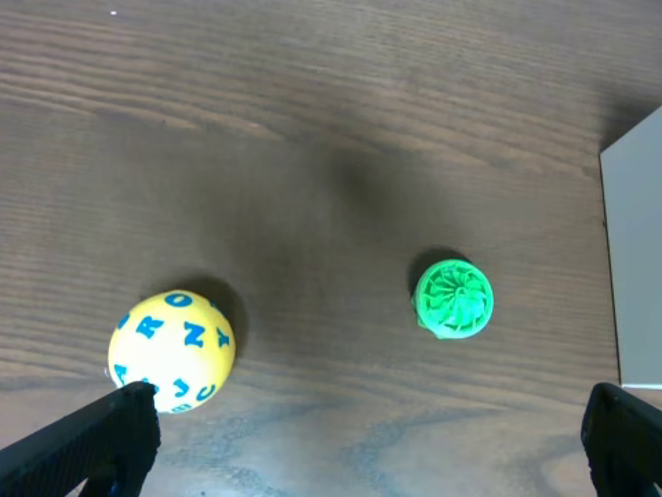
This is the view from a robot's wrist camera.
the yellow lettered ball located at column 174, row 351 distance from viewpoint (cm) = 23
the green round toy located at column 453, row 298 z distance from camera (cm) = 28
estimated depth of the spot at pixel column 160, row 390 (cm) = 23
the spot at pixel column 284, row 104 depth estimate (cm) = 35
closest between the spot at pixel column 297, row 95 and the spot at pixel column 124, row 276 = spot at pixel column 124, row 276
camera depth of the spot at pixel column 550, row 456 (cm) = 29
the spot at pixel column 516, row 282 camera distance (cm) = 32
